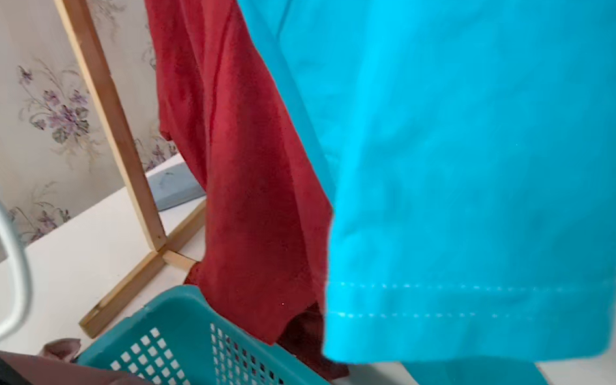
Give me the difference in range between point (x=257, y=344) and point (x=437, y=339), the first being farther.
Answer:
8.9 inches
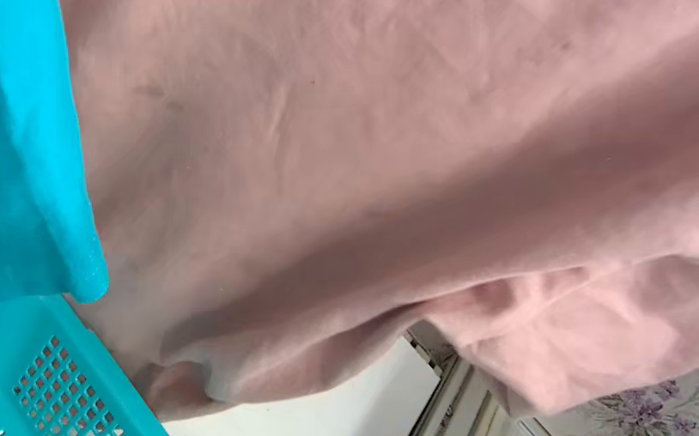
Give me the difference in range between point (x=470, y=427) and point (x=100, y=380), the first being farther.
Answer:
14.5 inches
